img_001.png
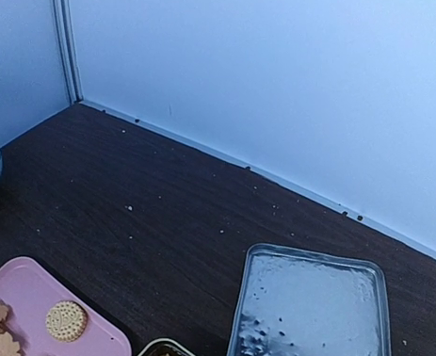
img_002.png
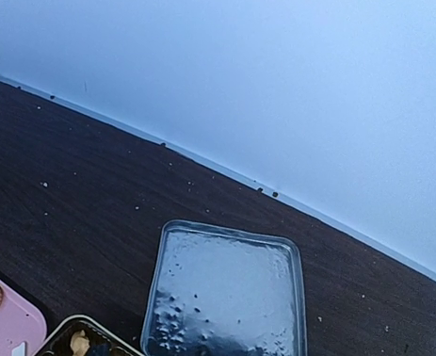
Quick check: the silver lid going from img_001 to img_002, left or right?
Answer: Left.
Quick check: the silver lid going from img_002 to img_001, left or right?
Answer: Right.
